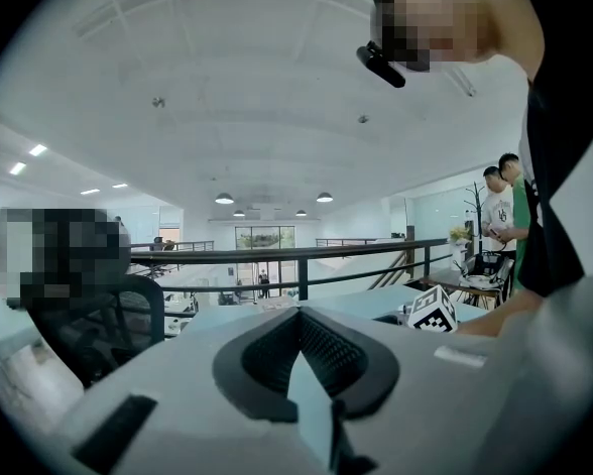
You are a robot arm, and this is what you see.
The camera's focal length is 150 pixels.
Query: Measure the straight-line distance from the spot at <359, 193> to the spot at <183, 216>. In meters, please. No need to be exact.
Result: 6.0
Query: Q: distance between the spot at <431, 157> and the spot at <388, 177> in meters? No need to be exact.
Result: 1.3
Query: How far into the scene is the spot at <232, 243>, counting from the camera in meters? No need to be exact.
Result: 5.9
Query: Could you estimate how far the spot at <391, 299> is from the camera in meters? No need to be exact.
Result: 0.7
Query: For this image, determine the depth of the spot at <431, 157>. In meters, please. No need to be exact.
Result: 2.3
